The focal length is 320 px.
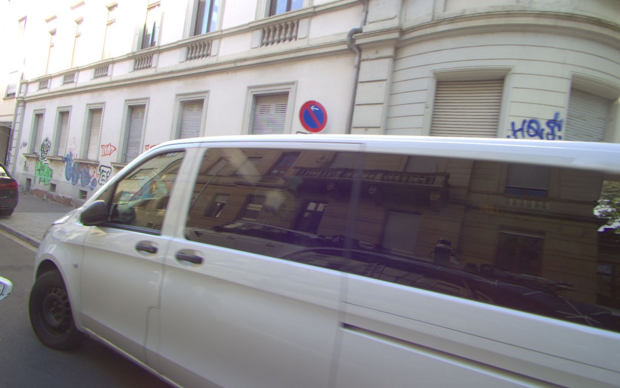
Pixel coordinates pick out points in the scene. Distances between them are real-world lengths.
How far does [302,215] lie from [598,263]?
1.17m

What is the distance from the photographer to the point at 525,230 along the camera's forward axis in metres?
1.09

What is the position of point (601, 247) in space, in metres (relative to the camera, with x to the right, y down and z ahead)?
(0.93, 0.14, 1.02)

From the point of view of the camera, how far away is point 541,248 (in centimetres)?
109

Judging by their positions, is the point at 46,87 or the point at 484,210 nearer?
the point at 484,210

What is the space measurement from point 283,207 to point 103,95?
41.4 feet

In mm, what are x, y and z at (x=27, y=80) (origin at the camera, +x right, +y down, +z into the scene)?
(-13947, -5762, 15660)

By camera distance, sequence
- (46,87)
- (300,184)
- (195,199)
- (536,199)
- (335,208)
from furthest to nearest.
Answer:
(46,87)
(195,199)
(300,184)
(335,208)
(536,199)

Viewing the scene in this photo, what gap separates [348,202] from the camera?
1284 mm

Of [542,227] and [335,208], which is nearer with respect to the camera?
[542,227]

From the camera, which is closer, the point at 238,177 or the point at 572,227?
the point at 572,227

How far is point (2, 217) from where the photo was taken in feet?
27.2

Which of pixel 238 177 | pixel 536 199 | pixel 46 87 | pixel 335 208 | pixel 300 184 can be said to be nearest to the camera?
pixel 536 199

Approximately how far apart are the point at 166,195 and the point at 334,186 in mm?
1222

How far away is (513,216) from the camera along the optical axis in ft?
3.76

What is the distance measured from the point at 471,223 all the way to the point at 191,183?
1.63 m

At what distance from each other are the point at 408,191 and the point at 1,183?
10.3 metres

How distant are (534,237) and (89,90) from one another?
14.6 m

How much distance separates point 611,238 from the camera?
101cm

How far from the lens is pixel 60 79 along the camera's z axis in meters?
13.5

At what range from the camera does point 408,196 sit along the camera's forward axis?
1.31 m

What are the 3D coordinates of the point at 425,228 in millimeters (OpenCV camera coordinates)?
(456, 98, 1278)

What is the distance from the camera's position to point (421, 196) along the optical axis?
1.28 m
